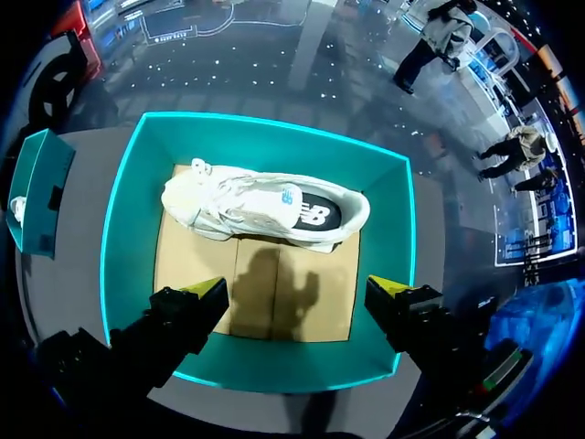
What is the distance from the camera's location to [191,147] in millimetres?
248

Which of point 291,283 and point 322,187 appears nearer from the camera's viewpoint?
point 322,187

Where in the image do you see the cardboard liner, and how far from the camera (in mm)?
(274, 302), 284 mm

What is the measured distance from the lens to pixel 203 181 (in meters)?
0.225

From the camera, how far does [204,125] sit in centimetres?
20.3

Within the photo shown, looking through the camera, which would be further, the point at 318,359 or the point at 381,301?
the point at 318,359

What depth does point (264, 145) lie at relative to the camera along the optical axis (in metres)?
0.242

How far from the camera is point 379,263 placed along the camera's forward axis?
0.265m

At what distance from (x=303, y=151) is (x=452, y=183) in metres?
0.556

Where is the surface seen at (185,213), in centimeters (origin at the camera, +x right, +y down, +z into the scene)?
(-14.8, 0.4, 22.7)

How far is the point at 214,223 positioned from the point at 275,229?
0.085 metres

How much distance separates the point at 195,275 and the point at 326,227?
0.221 m

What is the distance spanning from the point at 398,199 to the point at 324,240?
4.76 inches

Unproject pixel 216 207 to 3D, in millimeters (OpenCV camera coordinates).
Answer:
(-92, -4, 208)

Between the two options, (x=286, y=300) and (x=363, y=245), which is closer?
(x=286, y=300)

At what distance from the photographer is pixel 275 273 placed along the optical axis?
0.969 ft

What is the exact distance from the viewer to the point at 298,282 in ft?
0.980

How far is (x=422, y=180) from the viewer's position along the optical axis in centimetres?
42.0
